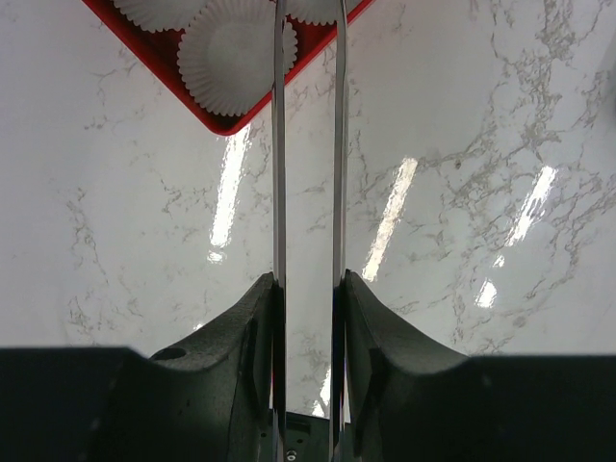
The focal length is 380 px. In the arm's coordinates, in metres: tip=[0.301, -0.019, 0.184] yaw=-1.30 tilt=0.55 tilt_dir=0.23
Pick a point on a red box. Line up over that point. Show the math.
Red box: at (155, 48)
Going straight down, the gripper lands at: (306, 187)
Offset right in the image ≈ -0.101 m
Offset up in the image ≈ 0.102 m
Image right, in the arm's axes = (cos(yaw), sin(yaw)) = (cos(-1.30), sin(-1.30)) = (0.267, -0.964)
Image up, in the arm's axes = (-sin(yaw), cos(yaw)) = (0.964, 0.267)
Move = offset right × image right + offset up × image up = -0.101 × (0.267, -0.964) + 0.102 × (0.964, 0.267) = (0.071, 0.125) m
Goal = tip + move = (0.301, -0.019) + (0.071, 0.125) = (0.372, 0.106) m
Length of the move = √(0.071² + 0.125²) = 0.144 m
Lined up before the move (within 0.02 m)? 0.144 ≥ 0.02, so no
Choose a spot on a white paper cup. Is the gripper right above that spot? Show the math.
White paper cup: at (325, 13)
Going straight down, the gripper lands at: (306, 187)
Offset right in the image ≈ 0.013 m
Offset up in the image ≈ 0.121 m
Image right, in the arm's axes = (cos(yaw), sin(yaw)) = (cos(-1.30), sin(-1.30)) = (0.267, -0.964)
Image up, in the arm's axes = (-sin(yaw), cos(yaw)) = (0.964, 0.267)
Move = offset right × image right + offset up × image up = 0.013 × (0.267, -0.964) + 0.121 × (0.964, 0.267) = (0.120, 0.020) m
Goal = tip + move = (0.301, -0.019) + (0.120, 0.020) = (0.421, 0.001) m
Length of the move = √(0.120² + 0.020²) = 0.122 m
Lined up (within 0.02 m)? 0.122 ≥ 0.02, so no
